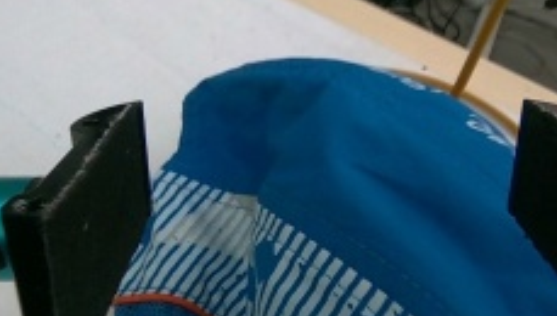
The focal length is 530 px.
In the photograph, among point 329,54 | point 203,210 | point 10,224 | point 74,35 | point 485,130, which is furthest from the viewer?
point 329,54

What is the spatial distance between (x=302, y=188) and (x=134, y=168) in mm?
53

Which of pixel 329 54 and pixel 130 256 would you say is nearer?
pixel 130 256

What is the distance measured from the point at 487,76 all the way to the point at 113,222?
32.2 centimetres

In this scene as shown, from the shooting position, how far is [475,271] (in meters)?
0.13

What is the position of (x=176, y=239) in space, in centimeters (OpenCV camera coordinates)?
(-3.4, 2.7, 17.7)

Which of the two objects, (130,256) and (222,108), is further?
(222,108)

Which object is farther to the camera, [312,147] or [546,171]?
[312,147]

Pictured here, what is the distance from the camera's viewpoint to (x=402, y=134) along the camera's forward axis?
14.1 centimetres

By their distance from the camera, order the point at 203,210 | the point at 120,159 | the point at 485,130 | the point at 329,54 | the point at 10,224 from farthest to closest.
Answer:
the point at 329,54 → the point at 203,210 → the point at 485,130 → the point at 120,159 → the point at 10,224

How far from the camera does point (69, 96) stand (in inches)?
10.86

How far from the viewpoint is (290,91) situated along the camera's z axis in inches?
6.62

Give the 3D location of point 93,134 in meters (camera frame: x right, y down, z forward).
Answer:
(-0.029, -0.004, 0.084)

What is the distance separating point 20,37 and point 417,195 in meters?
0.26

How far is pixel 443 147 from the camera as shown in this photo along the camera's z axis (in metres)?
0.14

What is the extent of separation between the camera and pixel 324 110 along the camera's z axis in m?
0.15

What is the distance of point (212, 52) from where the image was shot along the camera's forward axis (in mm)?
322

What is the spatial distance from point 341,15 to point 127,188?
0.33m

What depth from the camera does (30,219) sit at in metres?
0.07

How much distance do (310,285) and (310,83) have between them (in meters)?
0.06

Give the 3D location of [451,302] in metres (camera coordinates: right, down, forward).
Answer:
(0.037, 0.031, 0.118)

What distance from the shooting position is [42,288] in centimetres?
6.8

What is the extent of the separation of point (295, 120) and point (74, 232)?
95 mm
